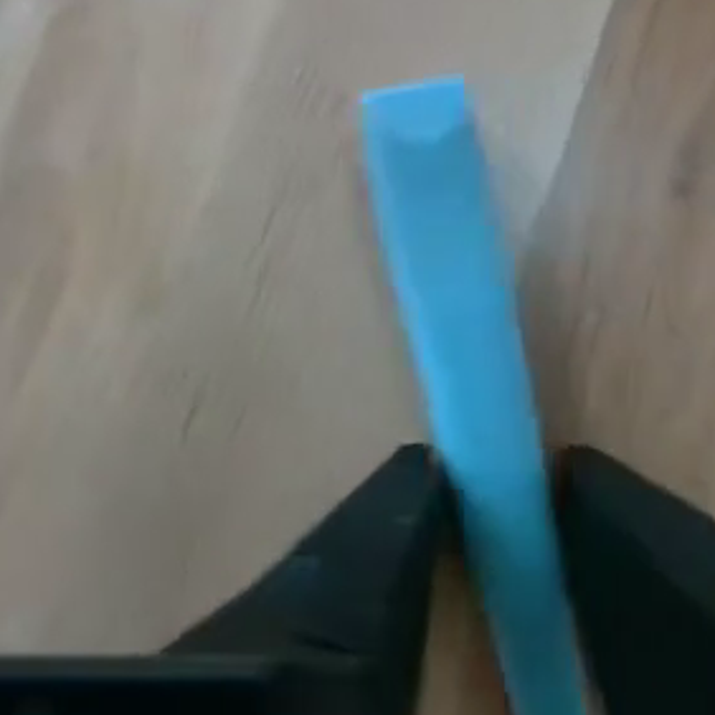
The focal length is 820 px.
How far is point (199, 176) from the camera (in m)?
0.101
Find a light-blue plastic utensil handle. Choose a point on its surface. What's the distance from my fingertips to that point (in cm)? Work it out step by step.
Where the fingertips would meet: at (504, 486), depth: about 11.0 cm
Light-blue plastic utensil handle: at (419, 143), depth: about 8.9 cm
Ahead = object depth - fingertip depth = 8.9 - 11.0 = -2.1 cm
Right of the fingertips: about -1.1 cm
Down from the fingertips: about -4.1 cm
Distance = sqrt(ahead^2 + right^2 + down^2) = sqrt((-2.1)^2 + (-1.1)^2 + (-4.1)^2) = 4.7 cm
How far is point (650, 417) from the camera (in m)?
0.104
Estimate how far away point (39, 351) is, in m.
0.098
